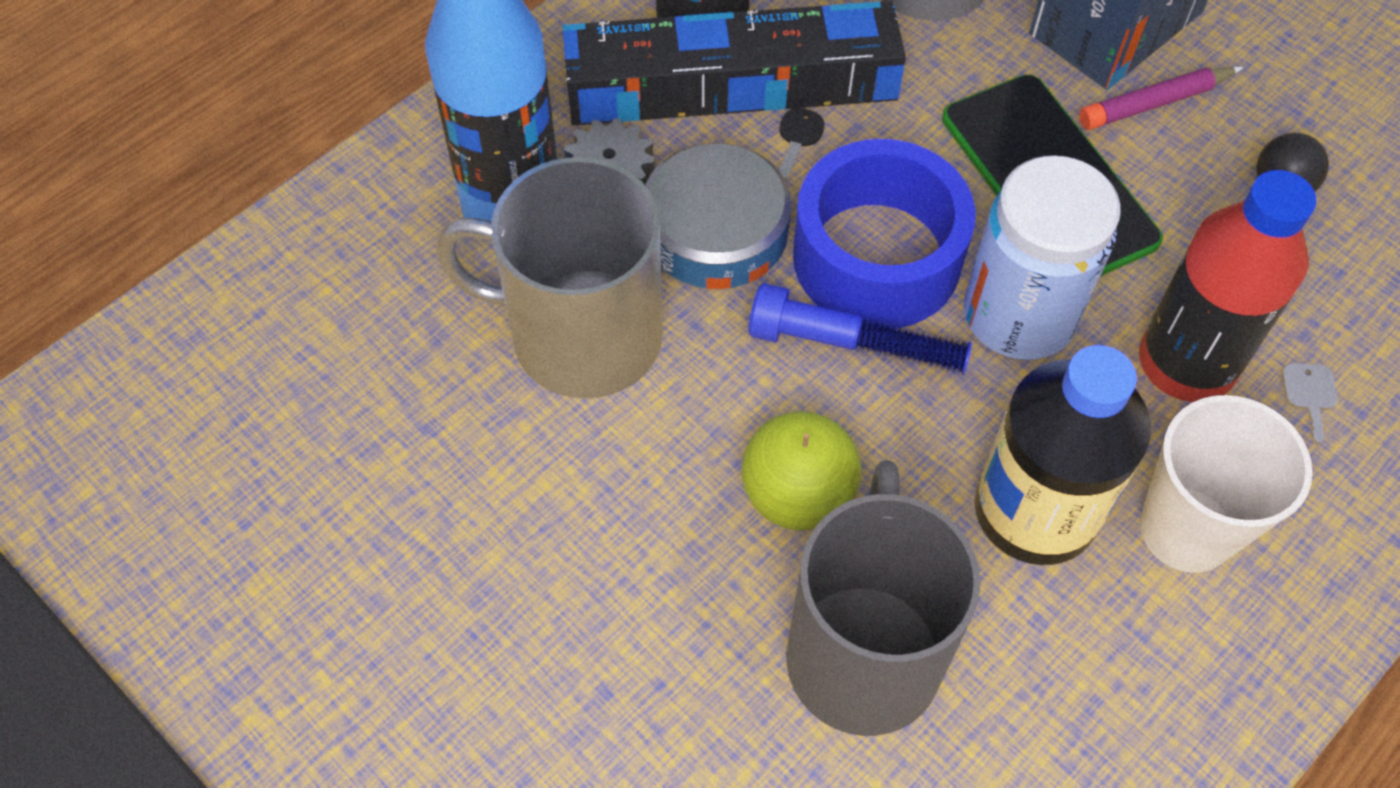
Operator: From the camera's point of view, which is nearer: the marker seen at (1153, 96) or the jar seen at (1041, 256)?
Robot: the jar
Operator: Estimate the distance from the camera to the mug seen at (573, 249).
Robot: 82.8 centimetres
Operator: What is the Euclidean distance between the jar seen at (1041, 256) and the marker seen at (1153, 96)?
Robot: 22.5 centimetres
